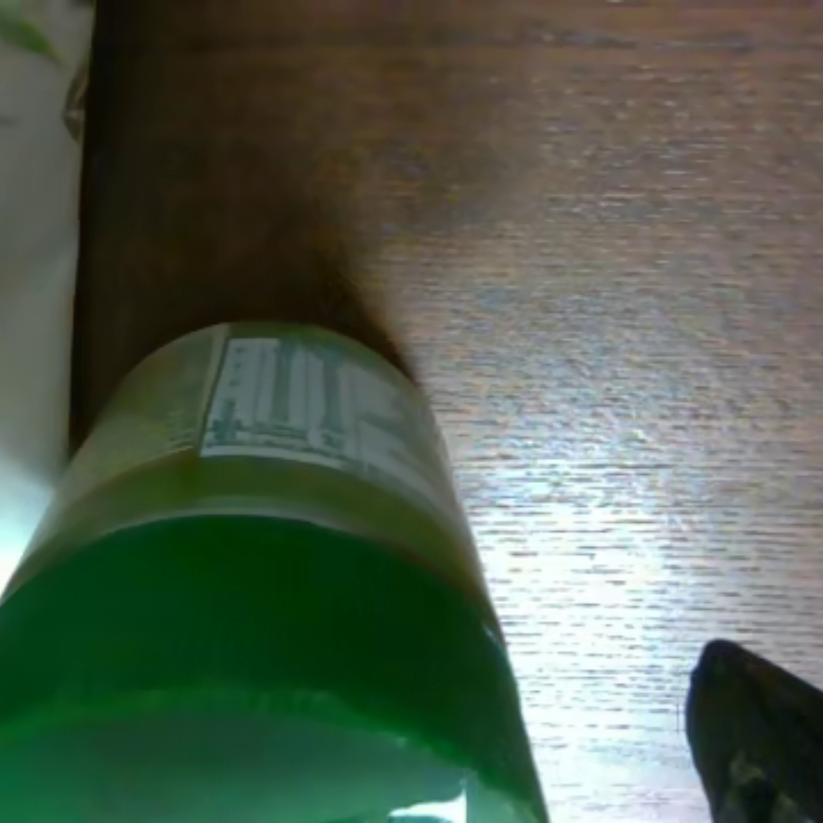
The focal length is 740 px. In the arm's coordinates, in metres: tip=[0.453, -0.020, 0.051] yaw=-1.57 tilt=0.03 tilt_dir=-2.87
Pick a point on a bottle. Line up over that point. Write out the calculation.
Bottle: at (238, 666)
Going straight down, the gripper lands at: (305, 457)
Offset right in the image ~ -0.006 m
Offset up in the image ~ 0.024 m (measured in the arm's xy plane; from this camera angle, the point appears below the landing spot)
Image right, in the arm's axes = (cos(yaw), sin(yaw)) = (cos(-1.57), sin(-1.57)) = (0.001, -1.000)
Image up, in the arm's axes = (-sin(yaw), cos(yaw)) = (1.000, 0.001)
Move = offset right * image right + offset up * image up = -0.006 * (0.001, -1.000) + 0.024 * (1.000, 0.001) = (0.024, 0.006) m
Goal = tip + move = (0.453, -0.020) + (0.024, 0.006) = (0.477, -0.014) m
Distance to move = sqrt(0.024**2 + 0.006**2) = 0.025 m
Lined up before moving (within 0.02 m)? 0.025 >= 0.02, so no
